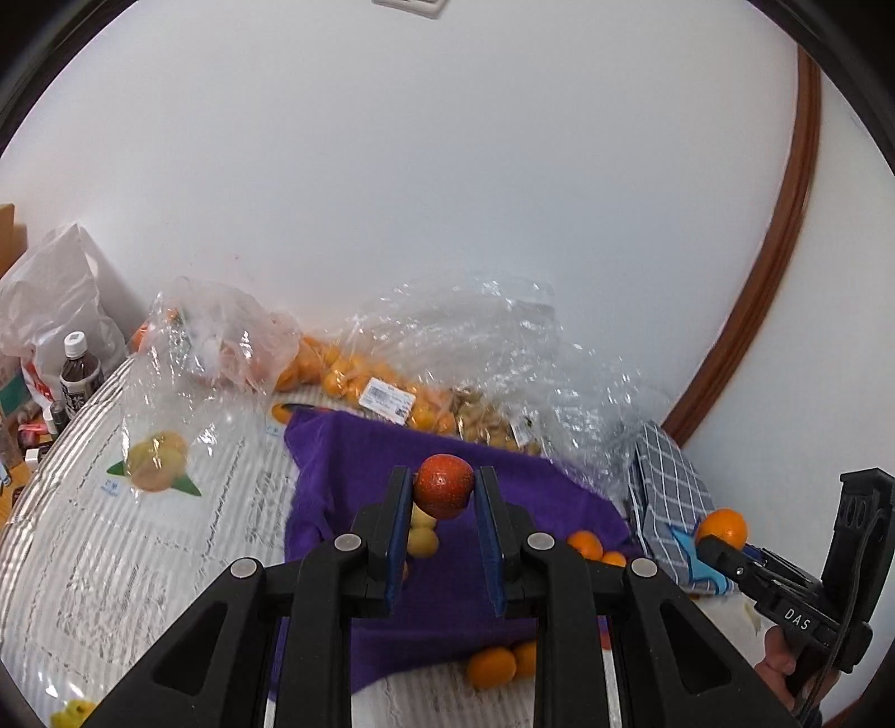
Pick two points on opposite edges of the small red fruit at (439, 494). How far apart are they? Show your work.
Actual size ≈ 2.3 cm
Opposite edges: (431, 516), (454, 456)
Size in the image = √((454 − 431)² + (516 − 456)²) = 64 px
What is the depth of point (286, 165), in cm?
32.0
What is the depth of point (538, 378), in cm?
44.0
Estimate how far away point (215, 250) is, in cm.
35.5
